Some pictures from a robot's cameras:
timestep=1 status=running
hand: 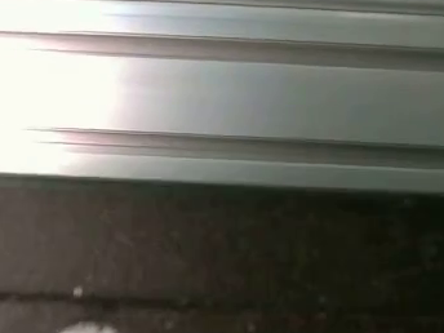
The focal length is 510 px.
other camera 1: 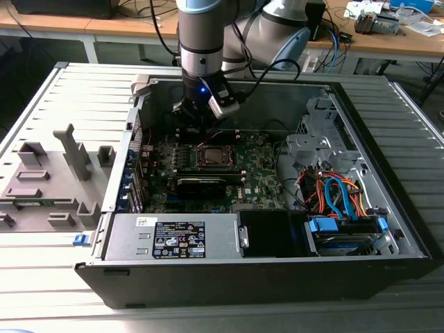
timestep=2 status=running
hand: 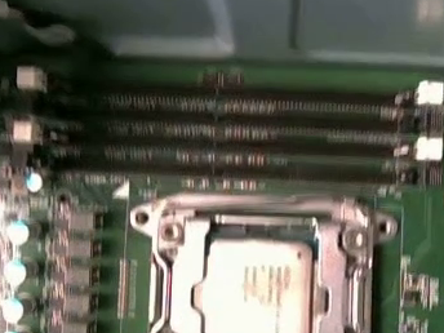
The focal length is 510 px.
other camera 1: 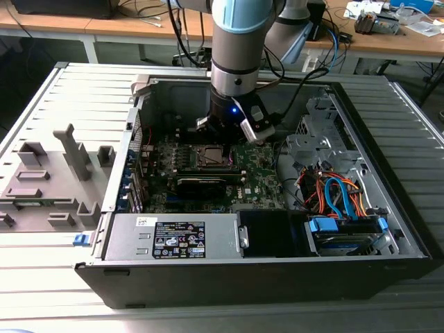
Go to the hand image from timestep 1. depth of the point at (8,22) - 21.6 centimeters
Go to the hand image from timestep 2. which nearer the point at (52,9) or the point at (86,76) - the point at (52,9)
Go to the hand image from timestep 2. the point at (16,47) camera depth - 21.0 centimeters
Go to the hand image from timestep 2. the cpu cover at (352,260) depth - 18.8 centimeters
